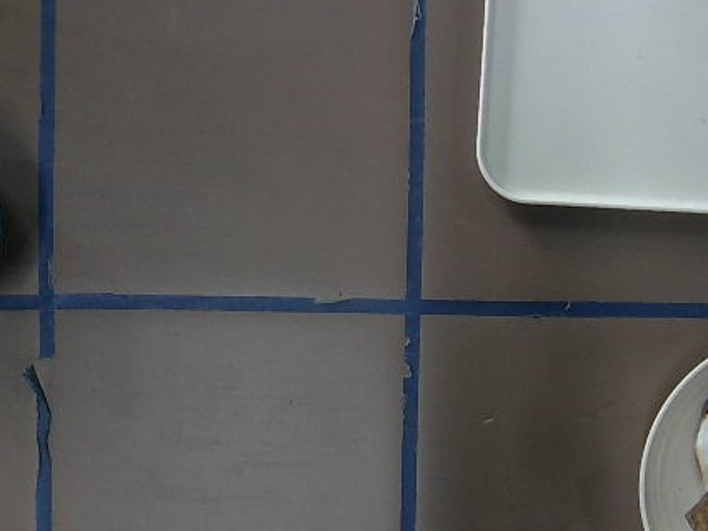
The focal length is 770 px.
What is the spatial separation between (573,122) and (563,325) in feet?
0.433

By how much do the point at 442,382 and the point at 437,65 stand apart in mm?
206

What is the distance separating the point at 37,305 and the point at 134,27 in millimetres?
193

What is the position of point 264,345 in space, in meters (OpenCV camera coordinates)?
(-0.059, 0.053, 0.511)

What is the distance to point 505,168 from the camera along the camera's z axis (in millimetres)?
498

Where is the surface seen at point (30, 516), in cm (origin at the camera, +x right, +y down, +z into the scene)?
(-21.4, 16.7, 52.0)

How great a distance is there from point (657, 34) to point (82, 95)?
375 mm

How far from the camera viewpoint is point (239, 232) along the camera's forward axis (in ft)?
1.682

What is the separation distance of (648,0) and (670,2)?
1.4 centimetres

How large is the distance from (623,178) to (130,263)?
326 millimetres

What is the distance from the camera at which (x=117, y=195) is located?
20.41 inches

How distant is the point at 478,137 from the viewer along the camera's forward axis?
1.612 feet

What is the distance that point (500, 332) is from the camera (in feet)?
1.639

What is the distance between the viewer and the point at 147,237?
0.517 meters

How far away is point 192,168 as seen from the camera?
515 millimetres

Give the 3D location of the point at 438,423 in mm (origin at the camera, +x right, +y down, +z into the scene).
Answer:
(56, 104, 502)

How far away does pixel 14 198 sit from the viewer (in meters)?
0.523

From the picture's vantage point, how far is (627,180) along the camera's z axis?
0.493 meters
